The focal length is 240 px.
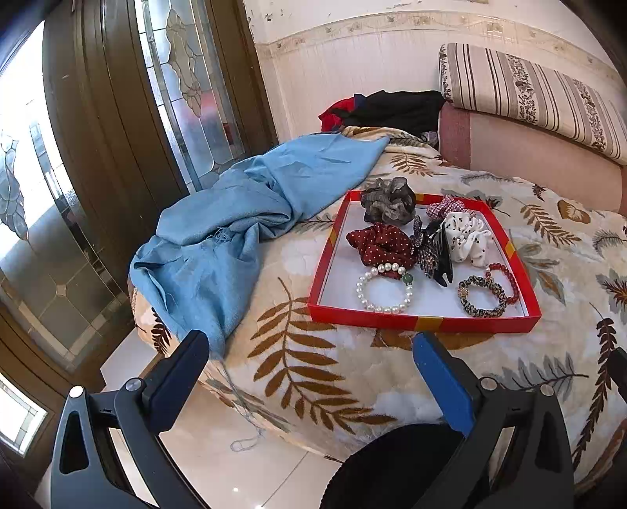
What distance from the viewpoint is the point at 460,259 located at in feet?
0.872

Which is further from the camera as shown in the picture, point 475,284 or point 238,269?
point 238,269

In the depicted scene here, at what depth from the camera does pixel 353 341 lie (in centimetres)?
23.2

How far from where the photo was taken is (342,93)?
90.8 centimetres

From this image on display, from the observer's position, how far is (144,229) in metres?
0.745

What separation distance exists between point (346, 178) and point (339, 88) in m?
0.727

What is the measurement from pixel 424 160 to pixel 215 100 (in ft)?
2.939

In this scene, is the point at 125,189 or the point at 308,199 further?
the point at 125,189

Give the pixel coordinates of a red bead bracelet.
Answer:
(508, 281)

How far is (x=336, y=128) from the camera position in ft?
2.538

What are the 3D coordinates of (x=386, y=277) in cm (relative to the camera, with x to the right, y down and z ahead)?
(8.9, 1.8, 28.1)

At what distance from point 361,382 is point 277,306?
5.23 inches

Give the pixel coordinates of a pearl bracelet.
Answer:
(385, 289)

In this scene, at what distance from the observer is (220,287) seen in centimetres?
29.5

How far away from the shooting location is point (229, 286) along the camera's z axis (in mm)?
288

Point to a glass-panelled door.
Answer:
(98,157)

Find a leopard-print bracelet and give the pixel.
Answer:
(483, 296)

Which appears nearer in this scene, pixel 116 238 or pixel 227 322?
pixel 227 322

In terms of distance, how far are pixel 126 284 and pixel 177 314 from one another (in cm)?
69.6

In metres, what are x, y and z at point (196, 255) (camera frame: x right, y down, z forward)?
(-0.178, -0.011, 0.343)

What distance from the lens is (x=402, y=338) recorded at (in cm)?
22.1

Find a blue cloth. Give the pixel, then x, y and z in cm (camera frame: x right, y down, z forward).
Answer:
(235, 227), at (-11.7, -5.3, 35.5)

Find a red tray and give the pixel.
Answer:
[415, 322]
